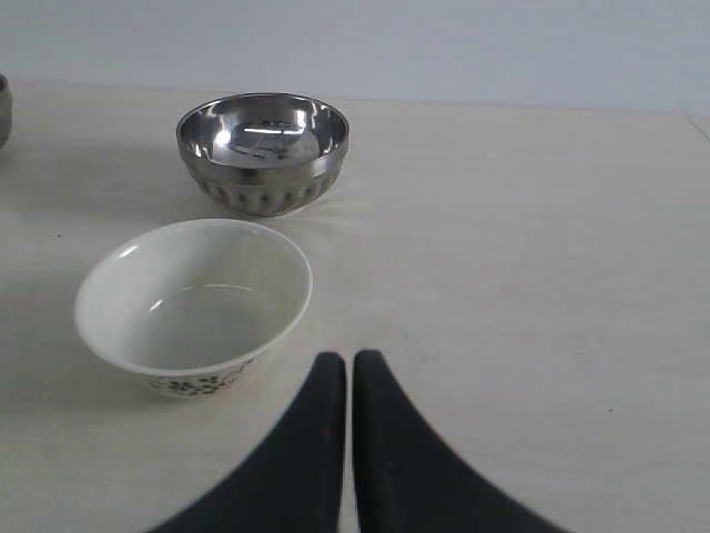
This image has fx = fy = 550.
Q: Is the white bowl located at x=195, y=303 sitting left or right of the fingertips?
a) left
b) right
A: a
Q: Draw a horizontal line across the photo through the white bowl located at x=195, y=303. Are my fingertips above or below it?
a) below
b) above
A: a
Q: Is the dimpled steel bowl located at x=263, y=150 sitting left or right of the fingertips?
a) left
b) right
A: a
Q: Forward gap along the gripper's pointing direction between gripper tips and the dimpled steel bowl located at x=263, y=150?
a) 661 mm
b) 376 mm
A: b
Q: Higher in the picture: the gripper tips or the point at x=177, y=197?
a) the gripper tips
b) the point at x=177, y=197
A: b
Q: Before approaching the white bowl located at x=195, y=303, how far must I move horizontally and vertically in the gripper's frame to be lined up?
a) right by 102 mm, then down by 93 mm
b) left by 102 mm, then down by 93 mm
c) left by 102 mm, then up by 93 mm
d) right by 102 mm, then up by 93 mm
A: b
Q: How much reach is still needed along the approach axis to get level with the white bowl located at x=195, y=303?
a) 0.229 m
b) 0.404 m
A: a
